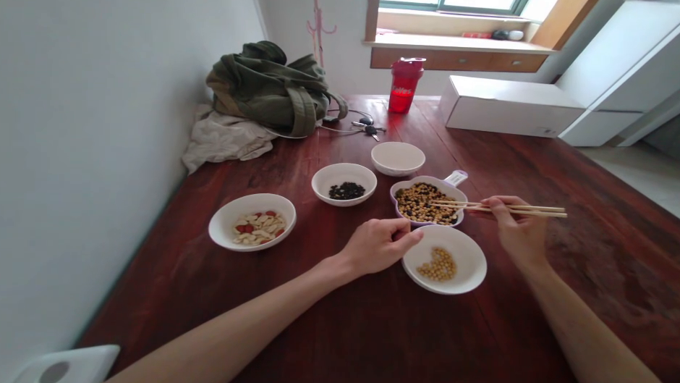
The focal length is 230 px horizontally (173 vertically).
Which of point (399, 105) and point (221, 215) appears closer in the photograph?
point (221, 215)

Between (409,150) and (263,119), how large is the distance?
35.8 centimetres

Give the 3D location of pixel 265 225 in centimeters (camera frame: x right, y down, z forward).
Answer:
(-12.0, 7.2, 40.9)

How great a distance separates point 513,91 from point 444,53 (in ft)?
4.410

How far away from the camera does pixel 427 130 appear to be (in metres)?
0.634

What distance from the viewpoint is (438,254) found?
0.369 m

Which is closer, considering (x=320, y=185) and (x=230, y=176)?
(x=320, y=185)

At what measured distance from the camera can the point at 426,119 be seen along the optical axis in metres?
0.687

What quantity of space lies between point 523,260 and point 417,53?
1.885 metres

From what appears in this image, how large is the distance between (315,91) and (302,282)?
599 mm

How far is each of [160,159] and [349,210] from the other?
385mm

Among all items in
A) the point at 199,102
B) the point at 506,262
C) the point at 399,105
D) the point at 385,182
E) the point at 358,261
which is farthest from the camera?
the point at 399,105

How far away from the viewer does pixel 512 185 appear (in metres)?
0.473

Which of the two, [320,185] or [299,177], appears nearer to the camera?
[320,185]

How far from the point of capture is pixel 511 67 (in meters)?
1.736

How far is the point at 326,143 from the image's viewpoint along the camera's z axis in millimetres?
593

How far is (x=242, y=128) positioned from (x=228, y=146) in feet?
0.206

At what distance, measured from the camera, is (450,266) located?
354 millimetres

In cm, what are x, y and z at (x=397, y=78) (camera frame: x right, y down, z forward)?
(16.6, -43.4, 60.3)

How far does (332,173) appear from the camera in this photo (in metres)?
0.444

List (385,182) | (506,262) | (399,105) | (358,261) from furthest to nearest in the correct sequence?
(399,105)
(385,182)
(506,262)
(358,261)

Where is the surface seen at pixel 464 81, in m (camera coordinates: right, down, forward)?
(0.389, -0.459, 0.630)

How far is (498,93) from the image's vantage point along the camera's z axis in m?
0.561
